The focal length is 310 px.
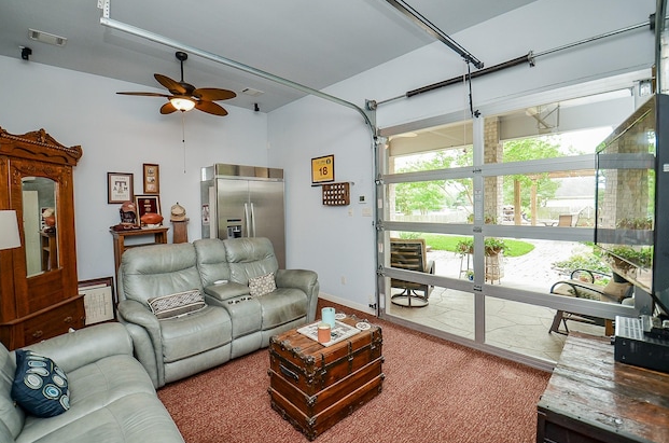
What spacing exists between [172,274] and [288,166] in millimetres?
2857

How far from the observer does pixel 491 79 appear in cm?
293

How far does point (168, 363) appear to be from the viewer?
2.41 meters

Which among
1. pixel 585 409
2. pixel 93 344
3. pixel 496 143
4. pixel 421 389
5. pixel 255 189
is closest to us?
pixel 585 409

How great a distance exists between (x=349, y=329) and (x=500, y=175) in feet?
6.60

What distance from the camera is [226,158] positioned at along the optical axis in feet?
17.4

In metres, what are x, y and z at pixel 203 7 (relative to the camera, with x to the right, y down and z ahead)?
(-1.15, -1.88, 2.70)

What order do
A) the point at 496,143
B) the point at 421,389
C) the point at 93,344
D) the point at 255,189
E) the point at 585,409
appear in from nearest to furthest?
the point at 585,409, the point at 93,344, the point at 421,389, the point at 496,143, the point at 255,189

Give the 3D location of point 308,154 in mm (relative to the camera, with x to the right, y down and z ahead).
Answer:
(-416, -1074, 4936)

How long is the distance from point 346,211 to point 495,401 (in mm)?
2771

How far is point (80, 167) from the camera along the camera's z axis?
394cm

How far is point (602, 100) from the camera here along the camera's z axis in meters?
2.43

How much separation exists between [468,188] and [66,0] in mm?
3963

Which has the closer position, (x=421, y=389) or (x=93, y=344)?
(x=93, y=344)

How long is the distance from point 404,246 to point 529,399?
1.91m

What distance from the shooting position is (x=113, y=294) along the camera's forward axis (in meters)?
4.09

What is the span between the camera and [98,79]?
13.3 ft

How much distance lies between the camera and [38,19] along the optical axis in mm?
2849

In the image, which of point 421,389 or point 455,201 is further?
point 455,201

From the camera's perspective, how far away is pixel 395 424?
201cm

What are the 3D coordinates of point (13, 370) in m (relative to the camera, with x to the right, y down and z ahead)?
(-1.68, 0.78, 1.61)

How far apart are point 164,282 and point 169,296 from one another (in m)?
0.22

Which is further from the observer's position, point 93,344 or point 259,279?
point 259,279
